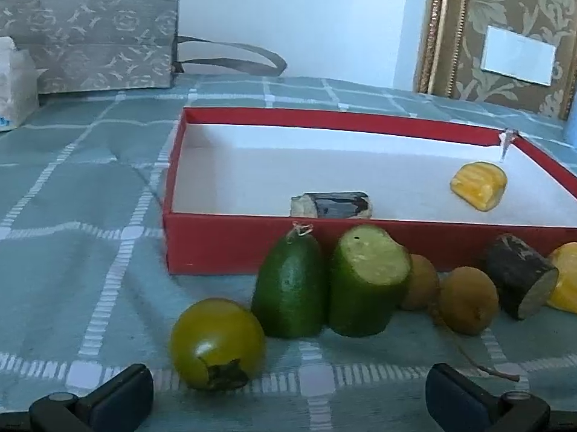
Answer: to be horizontally centred in the photo, the grey bag at column 96, row 44 moves right.
depth from camera, the grey bag at column 96, row 44 vs the red box at column 222, row 249: farther
the on-screen vertical direction for getting the dark chunk to the grey bag at column 96, row 44 is up
The dark chunk, as compared with the green tomato at column 217, row 343, is found further to the right in the image.
Toward the green tomato at column 217, row 343, the grey bag at column 96, row 44 must move in the image in this vertical direction: down.
the depth move for the grey bag at column 96, row 44 to reach the green tomato at column 217, row 343, relative to the camera, is closer
Seen from the camera, the offset of the grey bag at column 96, row 44 from the avocado at column 288, row 284 is 24 centimetres to the left, 28 centimetres up and 29 centimetres forward.
Horizontal move in the image needed to bring the red box at column 222, row 249 to the grey bag at column 96, row 44: left.
